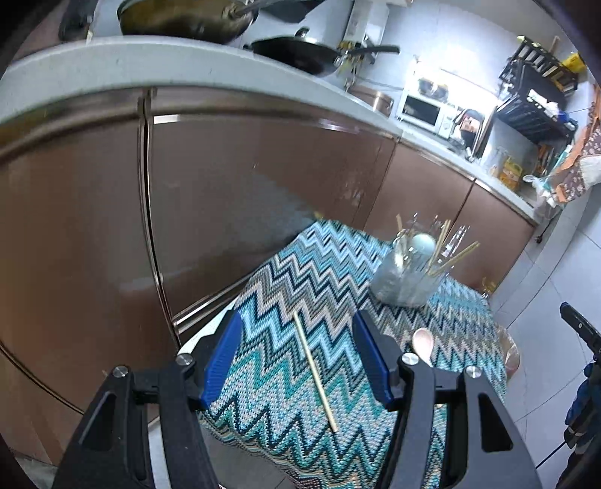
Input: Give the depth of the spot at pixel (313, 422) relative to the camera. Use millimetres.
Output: 228 millimetres
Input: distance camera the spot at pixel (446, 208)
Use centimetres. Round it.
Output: 100 centimetres
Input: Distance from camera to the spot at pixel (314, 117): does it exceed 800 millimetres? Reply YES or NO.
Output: NO
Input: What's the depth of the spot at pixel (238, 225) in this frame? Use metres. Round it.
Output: 0.36 metres
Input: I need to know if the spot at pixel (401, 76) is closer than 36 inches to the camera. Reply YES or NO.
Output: NO
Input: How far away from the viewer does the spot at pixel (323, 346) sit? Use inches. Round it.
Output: 13 inches
